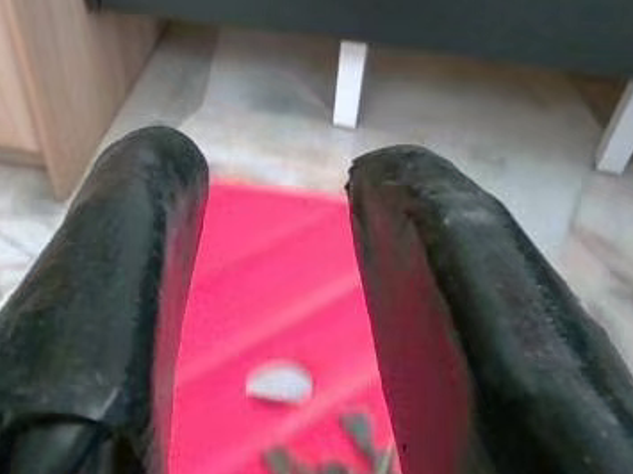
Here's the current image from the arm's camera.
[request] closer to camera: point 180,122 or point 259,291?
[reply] point 259,291
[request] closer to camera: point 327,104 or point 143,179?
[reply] point 143,179
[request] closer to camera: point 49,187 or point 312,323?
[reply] point 312,323
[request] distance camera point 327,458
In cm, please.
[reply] 30.9
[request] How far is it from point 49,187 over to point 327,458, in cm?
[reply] 82.1
